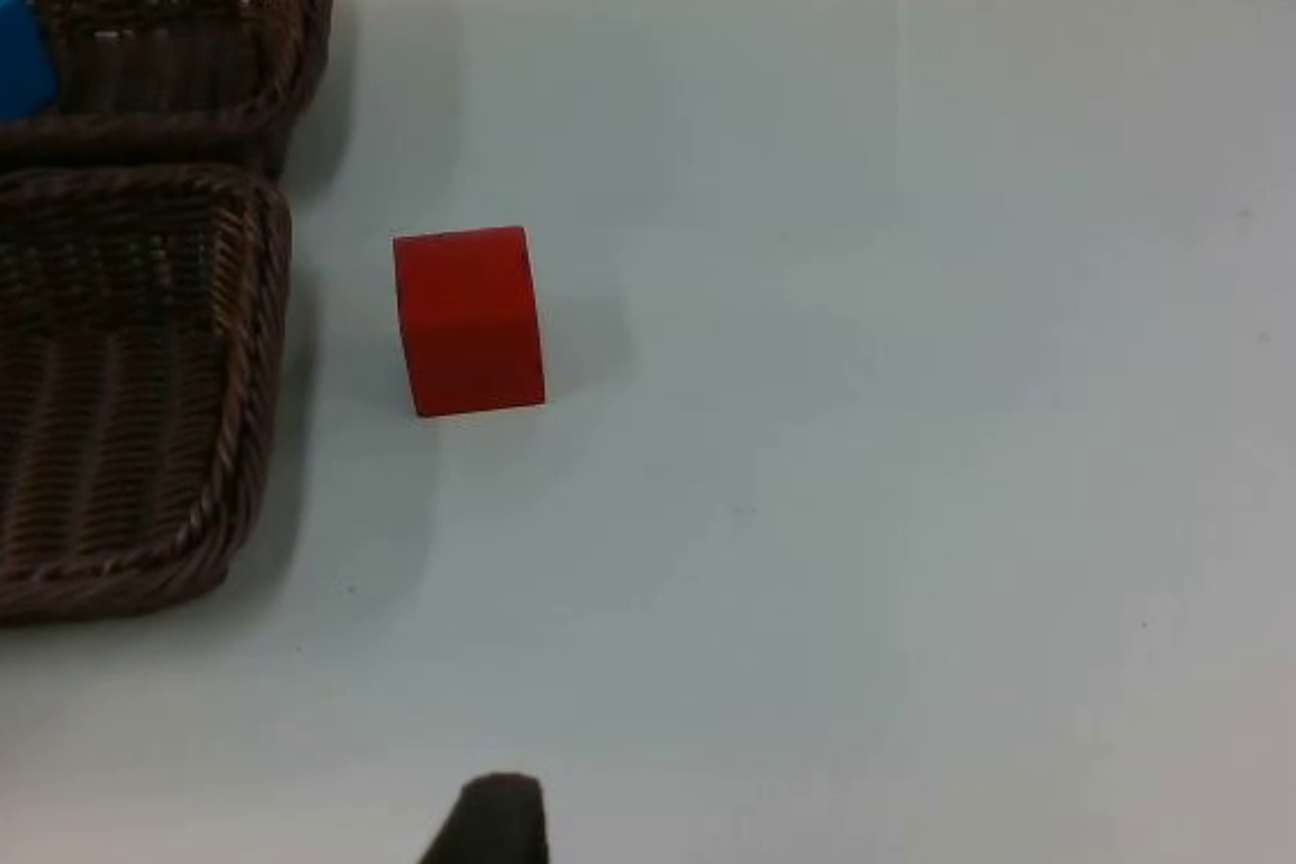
Does the red cube measure less than 2.1 centimeters from side to side? Reply YES or NO.
NO
